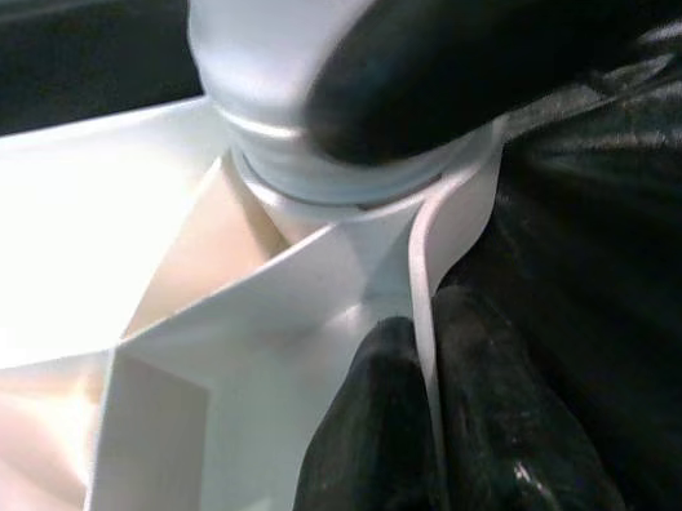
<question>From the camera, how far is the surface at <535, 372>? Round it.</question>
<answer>Roughly 7 cm</answer>
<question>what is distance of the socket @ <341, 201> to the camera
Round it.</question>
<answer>Roughly 9 cm</answer>
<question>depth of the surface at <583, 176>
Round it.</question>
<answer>Roughly 11 cm</answer>
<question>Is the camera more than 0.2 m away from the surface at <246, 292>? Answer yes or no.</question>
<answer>No</answer>
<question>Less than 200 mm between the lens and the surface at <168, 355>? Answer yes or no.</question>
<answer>Yes</answer>
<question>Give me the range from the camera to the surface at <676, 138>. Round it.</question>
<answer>Roughly 10 cm</answer>
